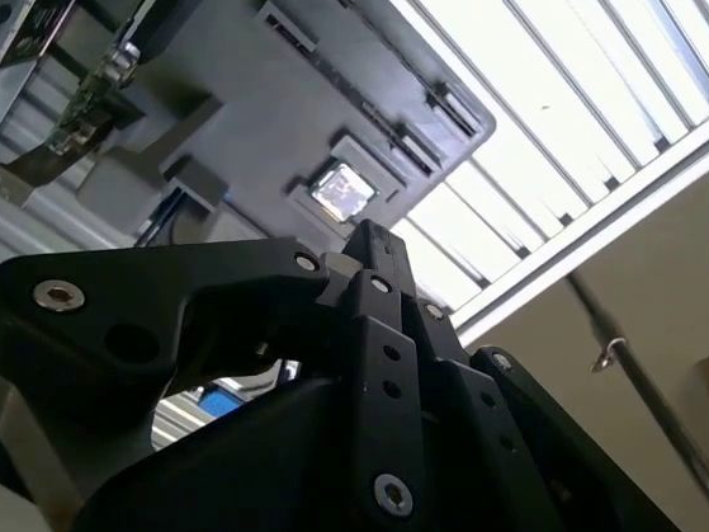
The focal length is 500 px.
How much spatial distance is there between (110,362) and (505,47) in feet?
1.03

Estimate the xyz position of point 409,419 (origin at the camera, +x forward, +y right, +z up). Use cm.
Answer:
(7.7, 0.8, -2.3)

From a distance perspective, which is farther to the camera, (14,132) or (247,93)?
(14,132)

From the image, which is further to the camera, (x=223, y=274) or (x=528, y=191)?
(x=528, y=191)

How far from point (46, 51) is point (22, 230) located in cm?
14.2

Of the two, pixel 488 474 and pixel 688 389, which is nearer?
pixel 488 474

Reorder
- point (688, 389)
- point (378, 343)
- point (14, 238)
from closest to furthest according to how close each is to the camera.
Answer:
point (378, 343) → point (14, 238) → point (688, 389)

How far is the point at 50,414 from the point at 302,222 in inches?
12.01

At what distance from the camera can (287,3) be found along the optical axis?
0.29 m

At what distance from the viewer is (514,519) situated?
0.213ft

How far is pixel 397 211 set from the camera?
36.1 cm

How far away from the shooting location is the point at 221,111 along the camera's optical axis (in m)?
0.33

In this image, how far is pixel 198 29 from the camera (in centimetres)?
30.1

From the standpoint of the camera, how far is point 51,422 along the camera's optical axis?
6.6 centimetres

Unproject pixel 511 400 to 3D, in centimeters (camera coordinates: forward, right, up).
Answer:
(10.5, 3.3, -2.8)

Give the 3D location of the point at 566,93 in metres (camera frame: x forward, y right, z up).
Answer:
(0.326, 0.139, 0.114)

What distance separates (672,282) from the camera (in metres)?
1.19

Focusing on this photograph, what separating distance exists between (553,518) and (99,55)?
1.167 feet

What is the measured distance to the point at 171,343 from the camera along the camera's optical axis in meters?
0.07

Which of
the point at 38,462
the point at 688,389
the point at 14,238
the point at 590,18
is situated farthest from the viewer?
the point at 688,389

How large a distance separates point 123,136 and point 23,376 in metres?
0.30

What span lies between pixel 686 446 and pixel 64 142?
51.1 centimetres

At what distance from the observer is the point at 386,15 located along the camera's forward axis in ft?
0.97
